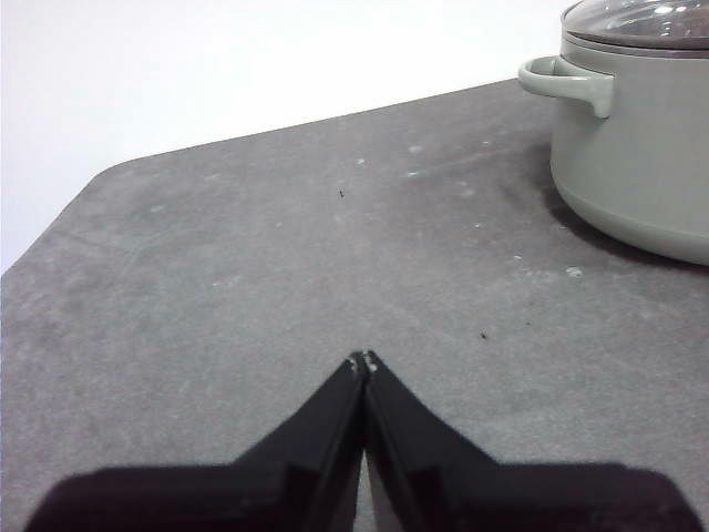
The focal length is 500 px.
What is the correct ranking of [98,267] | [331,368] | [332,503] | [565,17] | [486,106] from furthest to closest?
[486,106], [98,267], [565,17], [331,368], [332,503]

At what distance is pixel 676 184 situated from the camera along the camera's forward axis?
0.28 meters

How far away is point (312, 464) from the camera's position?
7.8 centimetres

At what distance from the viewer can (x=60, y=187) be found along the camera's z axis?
0.77 metres

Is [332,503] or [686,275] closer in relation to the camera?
[332,503]

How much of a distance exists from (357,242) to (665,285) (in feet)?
0.74

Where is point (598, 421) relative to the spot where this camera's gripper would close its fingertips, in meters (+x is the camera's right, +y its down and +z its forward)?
(0.113, 0.047, 0.109)

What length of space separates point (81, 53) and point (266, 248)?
0.46m

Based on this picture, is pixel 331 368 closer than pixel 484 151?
Yes

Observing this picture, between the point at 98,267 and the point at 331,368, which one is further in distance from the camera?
the point at 98,267

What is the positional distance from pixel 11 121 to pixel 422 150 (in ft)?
1.91

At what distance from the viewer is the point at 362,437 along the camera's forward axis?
0.387 ft

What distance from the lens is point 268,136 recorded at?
0.74 meters

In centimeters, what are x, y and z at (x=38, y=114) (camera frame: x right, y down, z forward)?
(-45.5, -21.3, 70.8)

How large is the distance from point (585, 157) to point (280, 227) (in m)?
0.27

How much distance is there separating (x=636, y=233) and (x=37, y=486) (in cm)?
37.9

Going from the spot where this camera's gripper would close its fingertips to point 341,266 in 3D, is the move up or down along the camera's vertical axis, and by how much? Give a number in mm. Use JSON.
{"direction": "up", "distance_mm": 27}

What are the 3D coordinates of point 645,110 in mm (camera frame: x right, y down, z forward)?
(157, -87, 281)

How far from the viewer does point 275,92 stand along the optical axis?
738mm

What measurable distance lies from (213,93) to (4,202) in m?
0.36

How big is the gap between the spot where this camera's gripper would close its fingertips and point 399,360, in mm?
172

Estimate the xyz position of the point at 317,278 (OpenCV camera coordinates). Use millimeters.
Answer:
(-35, 10, 393)

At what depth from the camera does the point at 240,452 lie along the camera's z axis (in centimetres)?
26.7

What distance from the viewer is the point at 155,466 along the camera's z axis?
27.0 cm

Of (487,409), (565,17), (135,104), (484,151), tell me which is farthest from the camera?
(135,104)

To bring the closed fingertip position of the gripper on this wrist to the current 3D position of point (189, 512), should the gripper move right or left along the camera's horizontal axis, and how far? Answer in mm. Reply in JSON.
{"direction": "left", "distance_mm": 18}

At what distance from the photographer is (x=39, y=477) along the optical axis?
278 mm
